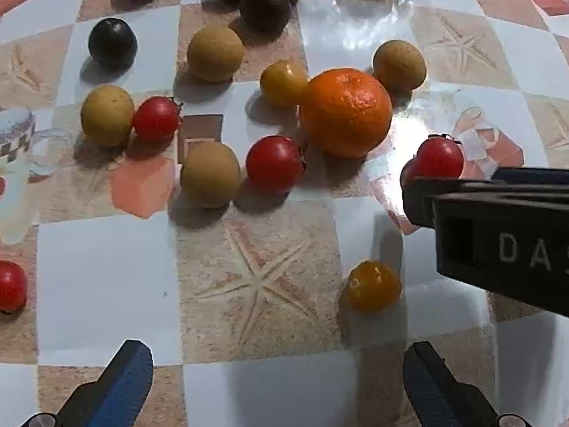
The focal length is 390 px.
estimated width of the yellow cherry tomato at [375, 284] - 2.0cm
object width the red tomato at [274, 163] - 2.2cm
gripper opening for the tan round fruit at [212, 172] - 2.3cm
